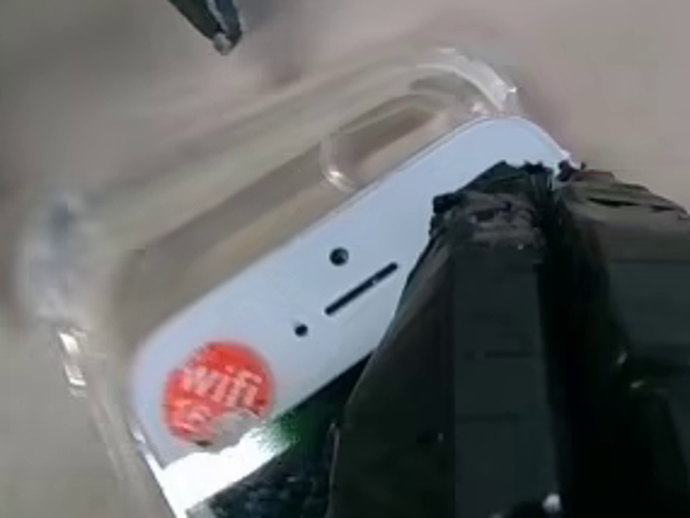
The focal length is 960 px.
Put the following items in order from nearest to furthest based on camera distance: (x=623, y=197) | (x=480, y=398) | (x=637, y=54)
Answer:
(x=480, y=398), (x=623, y=197), (x=637, y=54)

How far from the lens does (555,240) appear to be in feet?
0.278

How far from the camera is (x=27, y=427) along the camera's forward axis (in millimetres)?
118

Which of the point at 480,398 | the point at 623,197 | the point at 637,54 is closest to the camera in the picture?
the point at 480,398

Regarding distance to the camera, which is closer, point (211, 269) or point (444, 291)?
point (444, 291)

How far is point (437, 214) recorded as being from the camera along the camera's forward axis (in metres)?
0.104

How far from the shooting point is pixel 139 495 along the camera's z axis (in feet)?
0.375

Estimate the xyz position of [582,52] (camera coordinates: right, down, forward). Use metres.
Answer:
(0.031, -0.027, 0.119)

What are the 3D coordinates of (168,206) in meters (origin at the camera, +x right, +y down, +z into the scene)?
(-0.022, -0.007, 0.124)

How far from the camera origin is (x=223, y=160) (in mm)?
125

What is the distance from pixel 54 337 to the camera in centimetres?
12.1

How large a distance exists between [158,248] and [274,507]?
0.037 metres

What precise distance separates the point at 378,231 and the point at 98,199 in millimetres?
39

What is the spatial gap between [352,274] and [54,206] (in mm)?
43

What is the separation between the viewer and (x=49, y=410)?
11.9 centimetres

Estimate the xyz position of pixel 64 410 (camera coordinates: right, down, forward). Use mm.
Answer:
(-32, 17, 118)

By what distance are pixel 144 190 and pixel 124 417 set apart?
2.8cm

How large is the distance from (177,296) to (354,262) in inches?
0.98

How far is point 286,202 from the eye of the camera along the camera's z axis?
12.2 cm

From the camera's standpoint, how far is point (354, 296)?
10.8 centimetres

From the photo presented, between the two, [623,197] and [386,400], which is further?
[623,197]

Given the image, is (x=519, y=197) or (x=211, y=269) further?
(x=211, y=269)

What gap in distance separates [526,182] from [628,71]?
3.0 centimetres
